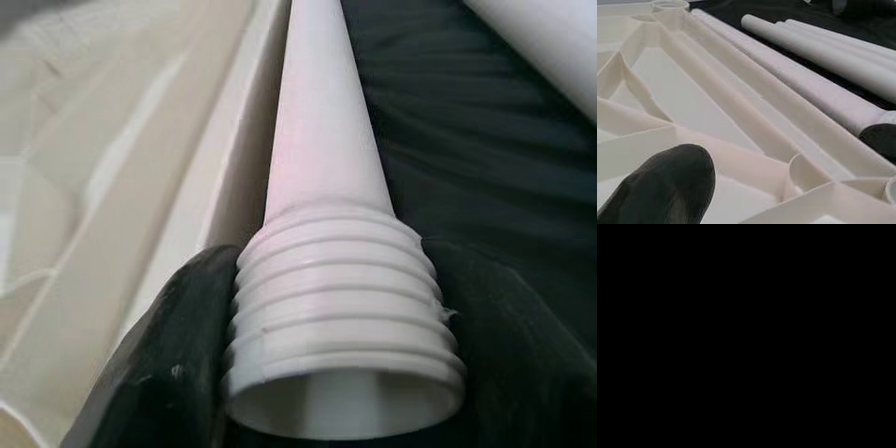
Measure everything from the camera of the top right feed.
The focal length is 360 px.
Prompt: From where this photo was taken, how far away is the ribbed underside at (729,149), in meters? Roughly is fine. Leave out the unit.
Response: 0.26

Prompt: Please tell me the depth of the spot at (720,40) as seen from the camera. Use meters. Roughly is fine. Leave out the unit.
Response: 0.42

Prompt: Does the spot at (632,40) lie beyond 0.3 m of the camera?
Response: Yes.

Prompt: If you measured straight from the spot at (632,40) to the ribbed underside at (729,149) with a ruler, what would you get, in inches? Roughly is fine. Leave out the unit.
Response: 9

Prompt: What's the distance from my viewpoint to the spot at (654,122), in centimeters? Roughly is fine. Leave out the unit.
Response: 29

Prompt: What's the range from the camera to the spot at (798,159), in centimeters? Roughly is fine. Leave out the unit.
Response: 24

